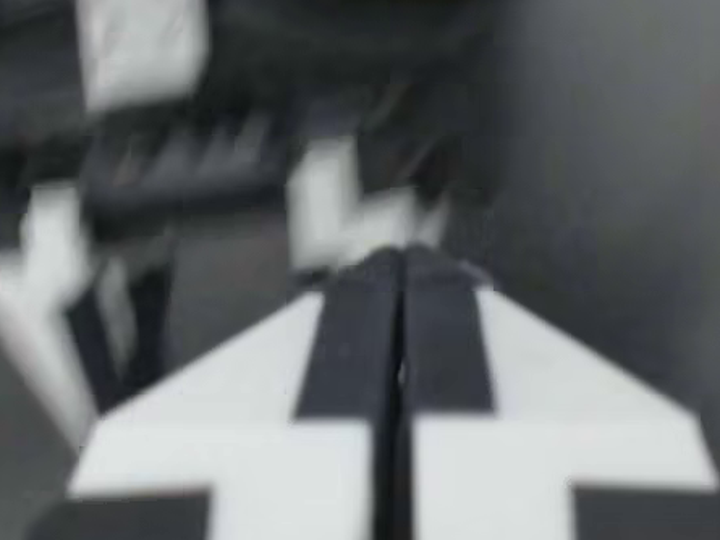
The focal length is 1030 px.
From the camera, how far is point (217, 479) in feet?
0.220

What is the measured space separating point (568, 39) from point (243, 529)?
0.429m

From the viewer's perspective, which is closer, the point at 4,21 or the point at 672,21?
the point at 672,21

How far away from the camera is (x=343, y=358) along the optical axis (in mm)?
85

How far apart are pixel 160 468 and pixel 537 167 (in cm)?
36.2

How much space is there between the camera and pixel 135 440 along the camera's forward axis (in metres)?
0.072

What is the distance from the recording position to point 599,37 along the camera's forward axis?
1.501ft

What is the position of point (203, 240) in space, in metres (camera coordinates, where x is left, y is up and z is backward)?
(0.066, 0.013, -0.438)

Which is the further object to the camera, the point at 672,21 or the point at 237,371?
the point at 672,21

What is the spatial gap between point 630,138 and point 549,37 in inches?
3.08

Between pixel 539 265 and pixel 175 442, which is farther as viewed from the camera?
pixel 539 265

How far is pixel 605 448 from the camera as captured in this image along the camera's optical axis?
69 mm

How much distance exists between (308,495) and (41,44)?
55.0 cm

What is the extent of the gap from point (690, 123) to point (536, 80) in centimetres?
7.2

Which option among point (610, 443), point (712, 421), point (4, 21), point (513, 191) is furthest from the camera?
point (4, 21)

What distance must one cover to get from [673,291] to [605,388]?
0.970 ft

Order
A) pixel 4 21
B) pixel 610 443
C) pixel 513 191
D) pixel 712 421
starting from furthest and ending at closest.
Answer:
pixel 4 21
pixel 513 191
pixel 712 421
pixel 610 443

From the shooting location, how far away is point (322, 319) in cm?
9.2

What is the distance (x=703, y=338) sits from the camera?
34.4cm

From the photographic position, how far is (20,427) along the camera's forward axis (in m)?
0.398

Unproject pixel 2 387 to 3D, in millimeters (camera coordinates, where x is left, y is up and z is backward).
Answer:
(143, -47, -415)

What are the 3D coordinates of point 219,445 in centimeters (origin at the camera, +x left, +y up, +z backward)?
(1.0, -1.2, -7.1)

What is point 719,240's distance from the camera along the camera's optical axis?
369 millimetres
